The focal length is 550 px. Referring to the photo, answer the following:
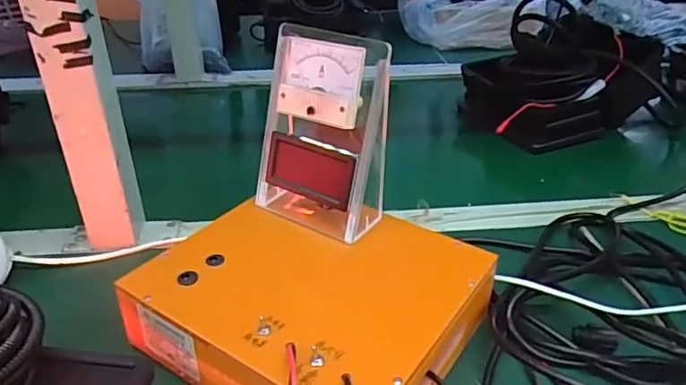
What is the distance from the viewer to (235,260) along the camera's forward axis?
38.5 centimetres

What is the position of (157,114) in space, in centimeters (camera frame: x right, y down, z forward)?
(-29.8, -12.6, 87.9)

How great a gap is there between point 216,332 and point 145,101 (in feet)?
2.035

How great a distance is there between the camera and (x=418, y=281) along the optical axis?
38.5 centimetres

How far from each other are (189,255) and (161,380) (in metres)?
0.084

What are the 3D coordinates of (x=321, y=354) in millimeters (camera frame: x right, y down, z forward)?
(-12, 92, 311)

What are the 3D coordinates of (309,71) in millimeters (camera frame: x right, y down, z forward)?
(-24, -87, 393)

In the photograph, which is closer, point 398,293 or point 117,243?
point 398,293

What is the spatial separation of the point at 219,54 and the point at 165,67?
0.298 ft

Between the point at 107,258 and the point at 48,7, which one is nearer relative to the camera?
the point at 48,7

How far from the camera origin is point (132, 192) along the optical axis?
49.5 centimetres

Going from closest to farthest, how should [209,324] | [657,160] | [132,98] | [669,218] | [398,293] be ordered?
1. [209,324]
2. [398,293]
3. [669,218]
4. [657,160]
5. [132,98]

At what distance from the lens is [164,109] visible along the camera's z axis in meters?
0.885

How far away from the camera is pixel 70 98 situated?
0.415 metres

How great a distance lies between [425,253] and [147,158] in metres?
0.624

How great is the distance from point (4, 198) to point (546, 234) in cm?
64.5

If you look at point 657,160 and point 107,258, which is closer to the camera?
point 107,258

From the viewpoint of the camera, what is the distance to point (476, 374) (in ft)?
1.217

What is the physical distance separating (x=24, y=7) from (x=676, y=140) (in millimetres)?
738

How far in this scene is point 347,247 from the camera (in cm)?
40.4

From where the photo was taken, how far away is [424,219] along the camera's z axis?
0.534 meters

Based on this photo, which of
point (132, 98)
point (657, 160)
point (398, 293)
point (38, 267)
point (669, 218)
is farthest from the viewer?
point (132, 98)

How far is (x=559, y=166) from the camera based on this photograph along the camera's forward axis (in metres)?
0.764
